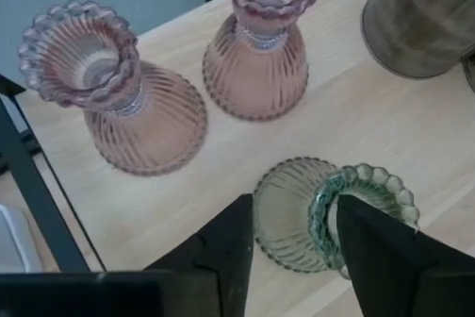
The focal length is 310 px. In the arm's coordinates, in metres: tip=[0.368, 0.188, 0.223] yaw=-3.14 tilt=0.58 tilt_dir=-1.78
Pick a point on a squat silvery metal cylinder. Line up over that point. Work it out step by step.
Squat silvery metal cylinder: pixel (430, 15)
Going straight down, the gripper lands at: (266, 209)
Gap right in the image ~ 0.078 m
Gap up in the image ~ 0.095 m
Image right, in the arm's axes = (cos(yaw), sin(yaw)) = (cos(-3.14), sin(-3.14)) = (-1.000, -0.002)
Image up, in the arm's axes = (-sin(yaw), cos(yaw)) = (0.002, -1.000)
Move = gap right * image right + gap up * image up = 0.078 * (-1.000, -0.002) + 0.095 * (0.002, -1.000) = (-0.078, -0.095) m
Target = tip + move = (0.368, 0.188) + (-0.078, -0.095) = (0.290, 0.093) m
Length of the move = sqrt((-0.078)**2 + (-0.095)**2) = 0.123 m
Lined up before moving (within 0.02 m)? 0.123 >= 0.02, so no
